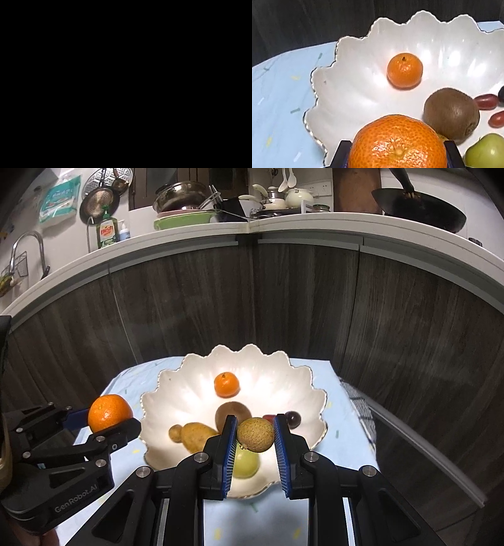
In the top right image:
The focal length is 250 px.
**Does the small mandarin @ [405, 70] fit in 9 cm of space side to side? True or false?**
True

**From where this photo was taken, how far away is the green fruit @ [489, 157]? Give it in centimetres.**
~21.7 cm

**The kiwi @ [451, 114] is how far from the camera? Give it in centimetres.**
~25.0 cm

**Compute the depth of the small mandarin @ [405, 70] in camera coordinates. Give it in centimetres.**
~31.9 cm

